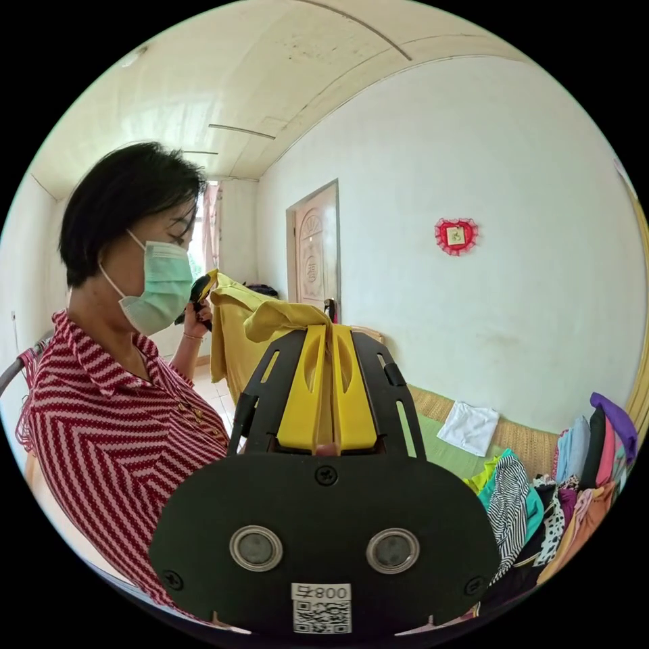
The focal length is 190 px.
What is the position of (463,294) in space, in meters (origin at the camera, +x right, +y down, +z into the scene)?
(0.899, -0.232, 1.049)

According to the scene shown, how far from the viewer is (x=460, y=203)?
2.959ft

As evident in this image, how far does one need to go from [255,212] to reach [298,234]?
5.558 ft

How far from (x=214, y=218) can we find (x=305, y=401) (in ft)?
13.230

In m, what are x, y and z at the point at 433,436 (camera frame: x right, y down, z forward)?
(0.633, 0.632, 0.917)

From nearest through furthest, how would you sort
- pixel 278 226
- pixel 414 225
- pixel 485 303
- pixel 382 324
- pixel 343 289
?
1. pixel 485 303
2. pixel 414 225
3. pixel 382 324
4. pixel 343 289
5. pixel 278 226

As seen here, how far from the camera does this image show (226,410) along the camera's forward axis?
213.9 centimetres

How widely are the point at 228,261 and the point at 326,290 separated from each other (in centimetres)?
235.1

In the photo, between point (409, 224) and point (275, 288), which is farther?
point (275, 288)

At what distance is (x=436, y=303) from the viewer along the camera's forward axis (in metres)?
1.212

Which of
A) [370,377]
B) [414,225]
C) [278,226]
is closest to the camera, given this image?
[370,377]

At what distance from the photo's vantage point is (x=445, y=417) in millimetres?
1042

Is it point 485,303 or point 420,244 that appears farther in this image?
point 420,244

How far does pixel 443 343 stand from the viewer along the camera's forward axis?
3.981 feet

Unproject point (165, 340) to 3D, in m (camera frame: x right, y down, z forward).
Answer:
(-3.063, 0.202, 2.827)

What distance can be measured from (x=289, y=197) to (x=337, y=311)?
187.8cm

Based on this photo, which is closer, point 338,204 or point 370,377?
point 370,377

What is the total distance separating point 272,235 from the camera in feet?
9.618

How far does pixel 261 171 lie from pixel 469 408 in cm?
456.4

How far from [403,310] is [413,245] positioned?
0.507 meters

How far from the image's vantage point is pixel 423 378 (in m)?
1.380

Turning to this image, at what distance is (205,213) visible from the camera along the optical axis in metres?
2.686

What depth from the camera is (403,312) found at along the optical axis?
1.431 meters
